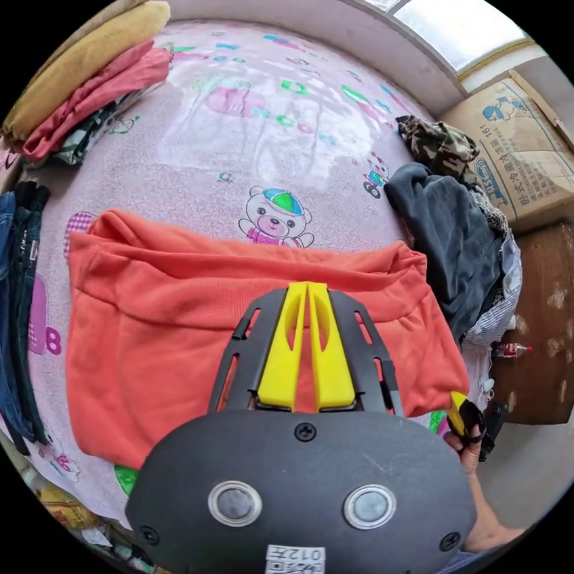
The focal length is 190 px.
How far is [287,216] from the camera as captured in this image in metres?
0.317

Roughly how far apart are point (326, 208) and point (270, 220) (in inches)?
4.87

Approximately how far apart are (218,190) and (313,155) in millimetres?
231

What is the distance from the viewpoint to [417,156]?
52.5 cm

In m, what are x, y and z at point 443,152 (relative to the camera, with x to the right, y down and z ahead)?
(0.563, -0.495, 0.439)

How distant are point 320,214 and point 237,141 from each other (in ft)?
0.725

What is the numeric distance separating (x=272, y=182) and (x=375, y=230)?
0.247 metres

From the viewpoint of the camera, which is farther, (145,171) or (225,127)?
(225,127)

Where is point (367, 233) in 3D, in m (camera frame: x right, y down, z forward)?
(0.173, -0.116, 0.379)

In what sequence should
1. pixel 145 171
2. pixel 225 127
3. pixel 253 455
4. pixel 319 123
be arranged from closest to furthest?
pixel 253 455 < pixel 145 171 < pixel 225 127 < pixel 319 123

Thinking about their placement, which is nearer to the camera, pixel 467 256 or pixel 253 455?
pixel 253 455

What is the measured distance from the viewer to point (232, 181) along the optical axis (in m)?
0.290

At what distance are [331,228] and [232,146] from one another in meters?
0.250

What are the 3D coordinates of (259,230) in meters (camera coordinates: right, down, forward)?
(-0.044, -0.090, 0.295)

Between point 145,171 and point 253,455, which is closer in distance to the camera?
point 253,455

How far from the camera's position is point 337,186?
369 millimetres

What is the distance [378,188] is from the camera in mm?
421

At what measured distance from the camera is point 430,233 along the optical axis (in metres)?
0.384

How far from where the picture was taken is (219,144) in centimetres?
29.0

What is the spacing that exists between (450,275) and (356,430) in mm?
589

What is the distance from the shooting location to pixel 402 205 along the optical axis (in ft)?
1.304

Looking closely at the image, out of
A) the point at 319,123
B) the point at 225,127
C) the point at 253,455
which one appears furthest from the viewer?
the point at 319,123

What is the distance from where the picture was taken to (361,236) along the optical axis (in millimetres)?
371
